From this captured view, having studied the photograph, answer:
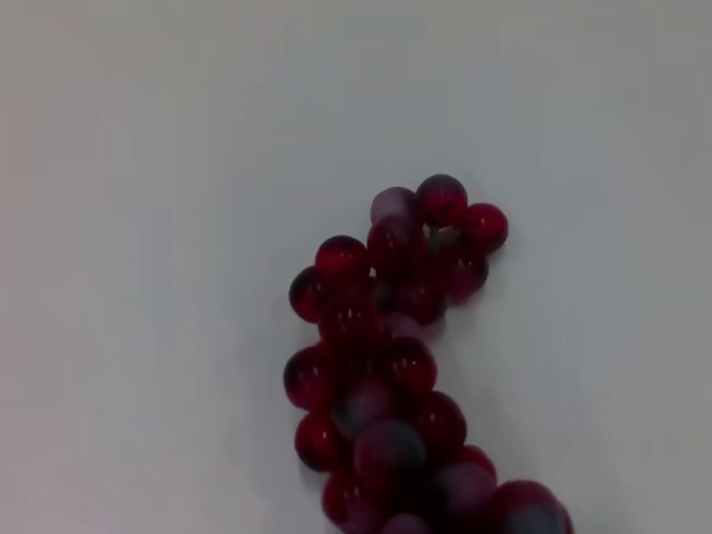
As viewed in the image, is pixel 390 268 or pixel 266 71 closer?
pixel 390 268

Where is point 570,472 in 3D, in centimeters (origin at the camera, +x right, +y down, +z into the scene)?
(6.1, 5.9, 23.2)

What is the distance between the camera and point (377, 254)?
9.90 inches

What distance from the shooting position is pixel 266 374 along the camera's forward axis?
25.8 cm

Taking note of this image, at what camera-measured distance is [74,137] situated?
328 mm

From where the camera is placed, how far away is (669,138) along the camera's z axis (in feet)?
0.987

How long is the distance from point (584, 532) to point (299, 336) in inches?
4.11

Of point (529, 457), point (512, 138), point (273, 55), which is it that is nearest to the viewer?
point (529, 457)

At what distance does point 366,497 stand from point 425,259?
0.086 meters

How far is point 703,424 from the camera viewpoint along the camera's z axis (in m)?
0.238

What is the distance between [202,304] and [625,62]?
0.193 m

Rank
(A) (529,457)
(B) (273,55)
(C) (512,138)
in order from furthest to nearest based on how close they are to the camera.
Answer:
(B) (273,55) > (C) (512,138) > (A) (529,457)

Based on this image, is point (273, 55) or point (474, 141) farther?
point (273, 55)

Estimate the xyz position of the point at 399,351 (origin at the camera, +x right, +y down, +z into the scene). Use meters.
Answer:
(0.012, 0.023, 0.218)

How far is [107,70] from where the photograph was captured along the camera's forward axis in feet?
1.148

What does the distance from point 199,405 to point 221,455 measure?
0.063 ft

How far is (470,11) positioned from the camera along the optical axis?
0.352m

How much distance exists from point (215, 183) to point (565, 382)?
14.8 cm

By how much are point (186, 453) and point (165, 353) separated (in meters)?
0.037

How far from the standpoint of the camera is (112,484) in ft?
0.789

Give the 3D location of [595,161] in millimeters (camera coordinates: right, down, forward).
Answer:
(87, -39, 298)

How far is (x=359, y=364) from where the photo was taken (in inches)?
8.64
